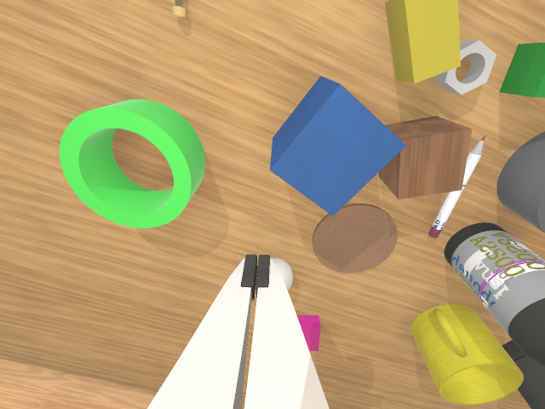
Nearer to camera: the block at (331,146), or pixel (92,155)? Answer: Of the block at (331,146) and pixel (92,155), nearest the camera position is the block at (331,146).
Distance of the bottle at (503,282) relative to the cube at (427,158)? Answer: Measured point to point, the cube at (427,158) and the bottle at (503,282) are 13.5 cm apart.
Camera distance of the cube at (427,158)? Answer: The distance from the camera to the cube at (427,158) is 20.1 cm.
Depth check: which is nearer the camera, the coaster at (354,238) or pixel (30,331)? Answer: Comparing the coaster at (354,238) and pixel (30,331), the smaller distance from the camera belongs to the coaster at (354,238).
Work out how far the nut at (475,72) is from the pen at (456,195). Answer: Measured in 3D, the distance from the nut at (475,72) to the pen at (456,195) is 11.1 cm.
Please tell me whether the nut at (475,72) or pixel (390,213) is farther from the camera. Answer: Out of the nut at (475,72) and pixel (390,213), the one further from the camera is pixel (390,213).
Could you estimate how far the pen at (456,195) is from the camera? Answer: The depth at the pen at (456,195) is 26.0 cm.
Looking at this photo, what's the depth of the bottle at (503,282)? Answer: The estimated depth of the bottle at (503,282) from the camera is 22.9 cm.
